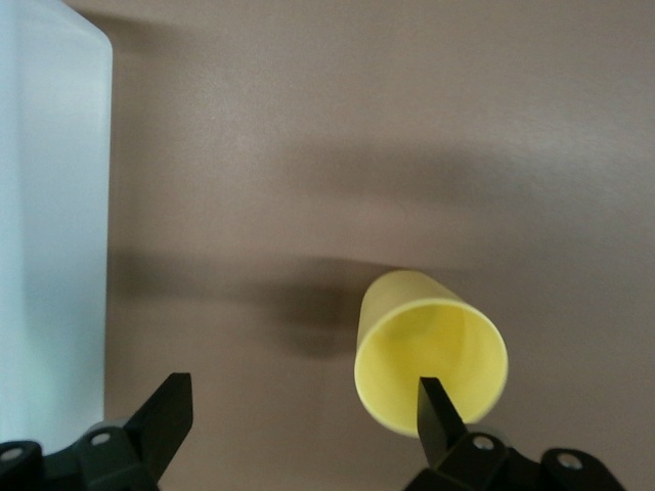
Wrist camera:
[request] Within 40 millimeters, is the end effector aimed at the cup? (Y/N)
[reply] N
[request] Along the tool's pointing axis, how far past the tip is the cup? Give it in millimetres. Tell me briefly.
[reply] Looks like 105 millimeters.
